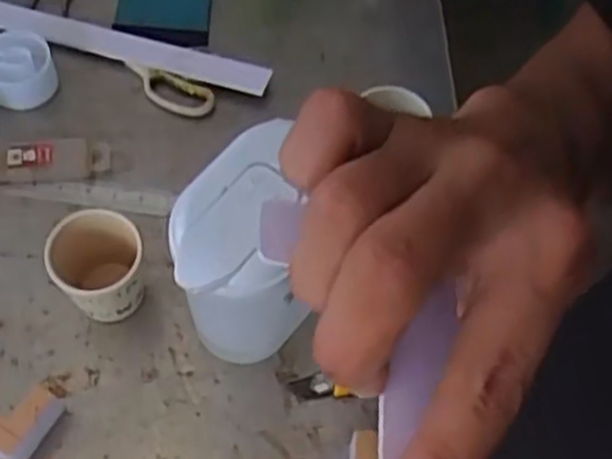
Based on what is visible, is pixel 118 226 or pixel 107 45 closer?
pixel 118 226

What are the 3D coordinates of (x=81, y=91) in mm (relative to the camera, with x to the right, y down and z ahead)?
(-227, -139, 788)

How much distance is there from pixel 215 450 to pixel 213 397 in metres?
0.044

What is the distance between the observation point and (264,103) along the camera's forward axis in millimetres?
787

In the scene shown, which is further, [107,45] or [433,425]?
[107,45]

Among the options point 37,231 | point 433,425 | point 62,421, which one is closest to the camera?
point 433,425

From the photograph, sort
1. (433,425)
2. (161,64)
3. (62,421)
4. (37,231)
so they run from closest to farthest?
(433,425) < (62,421) < (37,231) < (161,64)

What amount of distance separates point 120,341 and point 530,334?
20.85 inches

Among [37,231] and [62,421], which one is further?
[37,231]

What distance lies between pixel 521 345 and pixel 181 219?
0.351 metres

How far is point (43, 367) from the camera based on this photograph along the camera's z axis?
0.657 metres

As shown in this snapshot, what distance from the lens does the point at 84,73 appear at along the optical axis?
0.807m

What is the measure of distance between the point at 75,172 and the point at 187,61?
0.546 ft

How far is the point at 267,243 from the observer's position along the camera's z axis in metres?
0.217

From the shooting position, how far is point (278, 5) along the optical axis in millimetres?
852

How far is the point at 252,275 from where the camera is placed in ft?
1.646

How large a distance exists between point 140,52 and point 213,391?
1.193ft

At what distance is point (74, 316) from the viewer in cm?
67.5

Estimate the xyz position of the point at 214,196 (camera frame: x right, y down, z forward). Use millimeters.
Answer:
(-62, -22, 523)

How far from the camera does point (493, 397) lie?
0.616ft

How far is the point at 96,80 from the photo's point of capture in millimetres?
804

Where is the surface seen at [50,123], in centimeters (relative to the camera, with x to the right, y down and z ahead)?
(-25.2, -10.5, 76.9)

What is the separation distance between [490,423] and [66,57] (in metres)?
0.727
